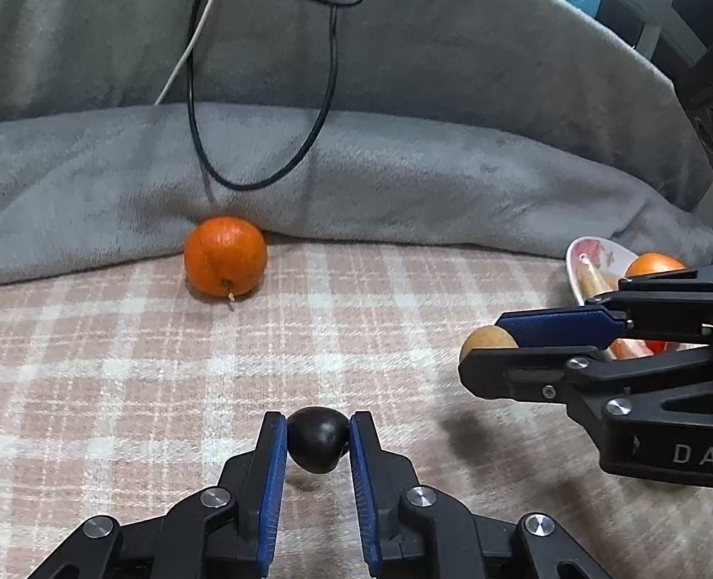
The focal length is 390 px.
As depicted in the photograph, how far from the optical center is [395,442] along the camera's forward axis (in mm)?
155

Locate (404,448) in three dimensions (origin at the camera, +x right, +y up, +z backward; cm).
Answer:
(2.1, -6.7, -15.4)

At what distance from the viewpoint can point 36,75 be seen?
0.146 metres

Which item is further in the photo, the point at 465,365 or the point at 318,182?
the point at 318,182

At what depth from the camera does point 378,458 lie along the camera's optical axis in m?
0.095

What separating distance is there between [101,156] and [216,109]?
70 mm

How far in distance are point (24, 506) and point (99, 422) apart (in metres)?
0.051

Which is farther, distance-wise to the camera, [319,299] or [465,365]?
[319,299]

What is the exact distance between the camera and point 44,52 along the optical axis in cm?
13.9

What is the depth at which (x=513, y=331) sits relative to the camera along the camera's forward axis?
158 millimetres

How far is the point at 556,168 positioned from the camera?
0.273m

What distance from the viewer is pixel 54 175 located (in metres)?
0.162

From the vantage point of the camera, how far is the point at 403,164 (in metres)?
0.217

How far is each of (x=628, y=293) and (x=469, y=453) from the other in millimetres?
100

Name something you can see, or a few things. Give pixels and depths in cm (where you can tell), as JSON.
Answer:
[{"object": "small dark fruit", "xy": [317, 447], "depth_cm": 11.3}, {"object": "loose orange", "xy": [226, 256], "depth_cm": 17.0}, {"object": "tan fruit", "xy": [487, 341]}, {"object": "rolled grey blanket", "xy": [388, 188], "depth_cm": 22.2}, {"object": "pink plaid cover", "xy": [73, 385], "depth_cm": 13.3}]

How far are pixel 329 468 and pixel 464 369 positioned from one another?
0.062 meters

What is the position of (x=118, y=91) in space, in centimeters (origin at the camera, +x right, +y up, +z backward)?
(-13.9, 12.5, -18.0)

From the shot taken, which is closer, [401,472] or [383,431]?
[401,472]
